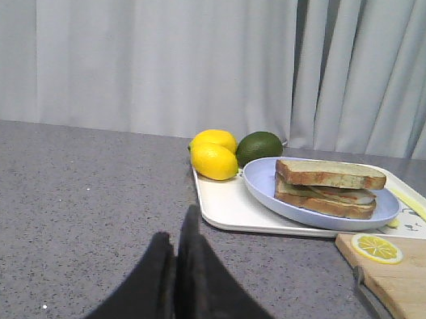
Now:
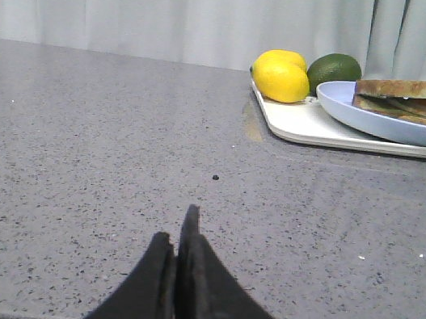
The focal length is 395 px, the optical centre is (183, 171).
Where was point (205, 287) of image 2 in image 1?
on the gripper
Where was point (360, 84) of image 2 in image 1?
[278, 166]
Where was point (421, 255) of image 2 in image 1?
out of view
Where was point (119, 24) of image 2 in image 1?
[69, 99]
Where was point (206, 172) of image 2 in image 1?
hidden
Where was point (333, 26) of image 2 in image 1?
[261, 98]
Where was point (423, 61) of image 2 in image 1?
[338, 126]
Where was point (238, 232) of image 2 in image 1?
out of view
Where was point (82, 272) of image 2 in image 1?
out of view
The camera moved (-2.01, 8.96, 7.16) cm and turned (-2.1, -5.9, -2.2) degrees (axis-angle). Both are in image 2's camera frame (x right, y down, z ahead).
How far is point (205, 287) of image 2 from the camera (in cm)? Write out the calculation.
Same point in image 1: it moves with the camera, so can't triangulate
Estimated depth: about 8.5 cm
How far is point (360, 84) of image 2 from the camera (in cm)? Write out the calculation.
Same point in image 1: (278, 166)
Lens distortion: small
Without the rotation = (278, 166) rotated by (2.1, 5.9, 2.2) degrees = (323, 156)
Parallax in y = 156 - 84 = 72 px
Pixels from centre = 156 - 171 = -15 px
Depth = (focal length * move down - pixels from centre * move ahead) / parallax = (395 * 8.96 - (-15) * 7.16) / 72 = (3539.2 - (-107.4)) / 72 = 3646.6 / 72 = 50.6 cm
